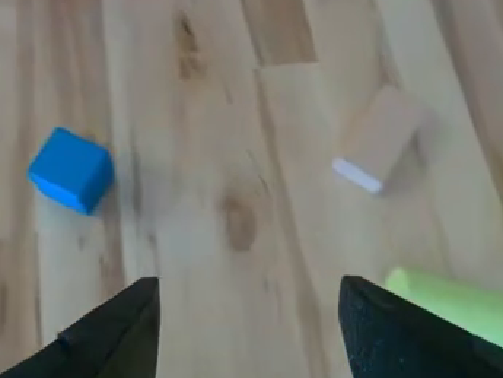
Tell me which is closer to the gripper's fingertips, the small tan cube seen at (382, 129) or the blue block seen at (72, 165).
the blue block
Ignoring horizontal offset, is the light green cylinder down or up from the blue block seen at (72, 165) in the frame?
down
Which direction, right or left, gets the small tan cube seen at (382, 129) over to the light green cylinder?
right
